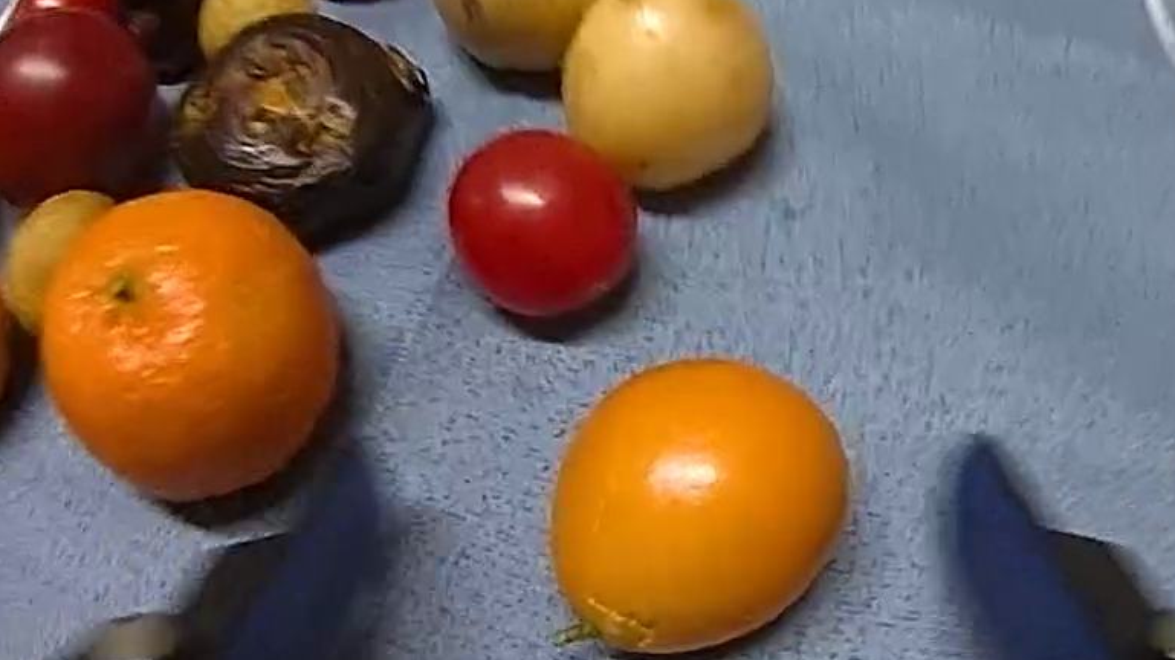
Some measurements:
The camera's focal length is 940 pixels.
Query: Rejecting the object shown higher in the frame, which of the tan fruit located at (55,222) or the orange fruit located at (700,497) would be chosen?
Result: the orange fruit
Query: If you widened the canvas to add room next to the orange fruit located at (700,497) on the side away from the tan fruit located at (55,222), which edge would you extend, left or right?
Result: right
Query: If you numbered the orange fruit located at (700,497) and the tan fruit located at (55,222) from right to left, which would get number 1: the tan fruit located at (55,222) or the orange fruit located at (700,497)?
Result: the orange fruit
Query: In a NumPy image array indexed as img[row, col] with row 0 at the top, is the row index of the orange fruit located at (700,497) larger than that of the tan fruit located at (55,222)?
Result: yes
